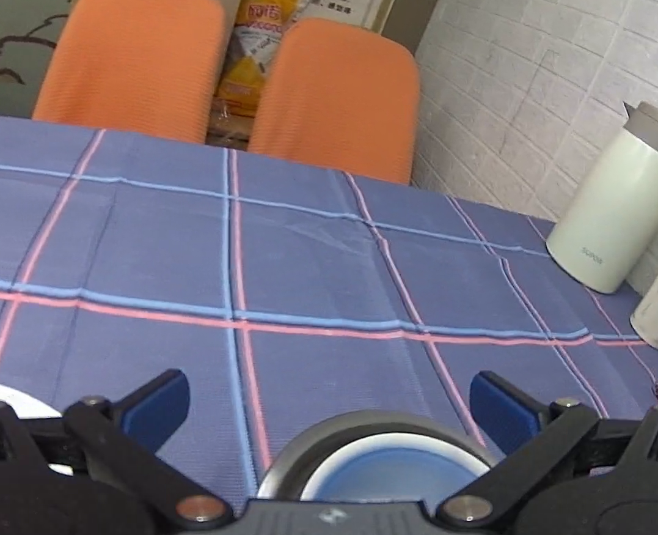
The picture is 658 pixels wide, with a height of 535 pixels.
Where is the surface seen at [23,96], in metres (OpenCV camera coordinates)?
(-1.010, -0.561, 1.176)

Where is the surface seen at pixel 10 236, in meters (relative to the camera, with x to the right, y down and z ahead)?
(-0.242, -0.023, 0.284)

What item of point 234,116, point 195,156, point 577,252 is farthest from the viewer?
point 234,116

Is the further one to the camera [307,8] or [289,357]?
[307,8]

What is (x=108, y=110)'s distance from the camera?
778 millimetres

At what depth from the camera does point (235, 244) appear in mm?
373

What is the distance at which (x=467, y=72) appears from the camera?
106.0 centimetres

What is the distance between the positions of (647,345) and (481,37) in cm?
87.0

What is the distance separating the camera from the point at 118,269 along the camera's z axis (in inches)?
11.85

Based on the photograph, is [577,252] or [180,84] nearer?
[577,252]

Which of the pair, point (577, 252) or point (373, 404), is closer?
point (373, 404)

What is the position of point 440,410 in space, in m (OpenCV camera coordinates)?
(0.076, 0.098, 0.294)

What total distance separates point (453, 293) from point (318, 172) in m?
0.225

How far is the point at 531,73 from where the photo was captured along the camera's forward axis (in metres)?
0.839

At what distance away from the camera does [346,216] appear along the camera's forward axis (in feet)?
1.542

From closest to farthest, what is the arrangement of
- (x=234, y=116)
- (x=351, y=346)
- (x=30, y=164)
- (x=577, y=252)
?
(x=351, y=346) < (x=30, y=164) < (x=577, y=252) < (x=234, y=116)

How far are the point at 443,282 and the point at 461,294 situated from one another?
0.021m

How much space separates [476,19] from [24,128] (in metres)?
1.085

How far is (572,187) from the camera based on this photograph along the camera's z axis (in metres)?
0.723

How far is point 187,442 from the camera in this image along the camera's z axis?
218 mm

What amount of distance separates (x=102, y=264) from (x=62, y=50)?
0.701 meters

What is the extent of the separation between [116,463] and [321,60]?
959 mm

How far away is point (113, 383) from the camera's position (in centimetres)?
22.8
